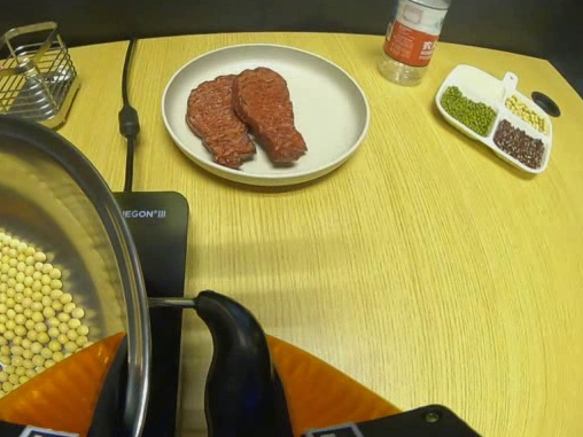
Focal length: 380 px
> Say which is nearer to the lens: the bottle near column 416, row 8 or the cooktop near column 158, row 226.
The cooktop
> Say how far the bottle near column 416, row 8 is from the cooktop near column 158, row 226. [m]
About 0.368 meters
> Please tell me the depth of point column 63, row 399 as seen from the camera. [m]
About 0.076 meters
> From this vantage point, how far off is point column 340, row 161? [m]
About 0.316 meters
